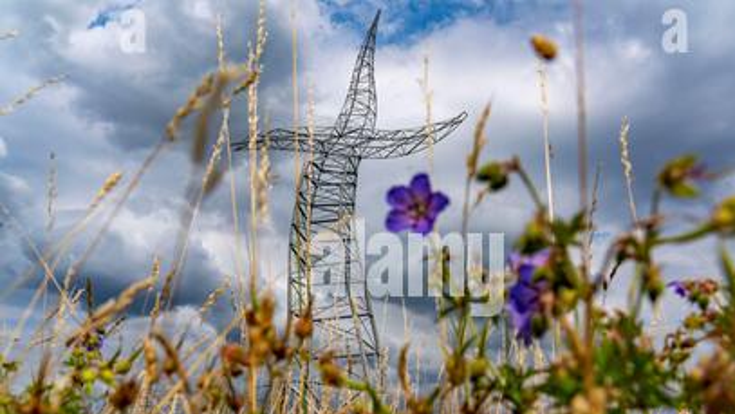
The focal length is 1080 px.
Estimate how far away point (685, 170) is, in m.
0.343
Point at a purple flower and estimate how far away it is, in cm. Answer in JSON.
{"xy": [526, 293], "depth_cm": 41.8}
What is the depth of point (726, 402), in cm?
35.3
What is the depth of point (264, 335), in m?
0.416
